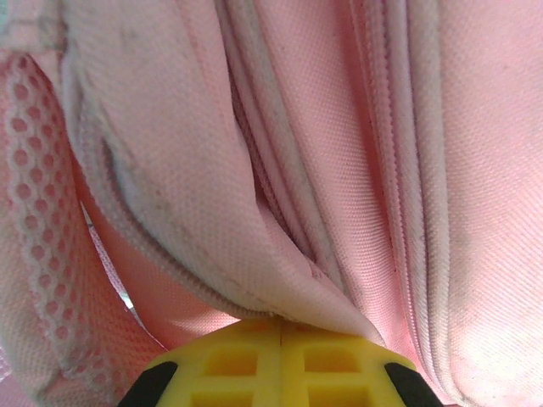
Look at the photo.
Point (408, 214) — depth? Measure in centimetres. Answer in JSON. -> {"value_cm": 7.3}
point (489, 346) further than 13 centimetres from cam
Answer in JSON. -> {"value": false}
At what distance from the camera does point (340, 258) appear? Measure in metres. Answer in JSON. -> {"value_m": 0.075}
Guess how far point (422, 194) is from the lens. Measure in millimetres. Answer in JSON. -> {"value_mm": 70}
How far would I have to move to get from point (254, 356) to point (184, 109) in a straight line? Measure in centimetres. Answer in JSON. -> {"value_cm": 5.1}
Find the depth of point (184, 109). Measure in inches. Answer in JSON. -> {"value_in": 2.0}
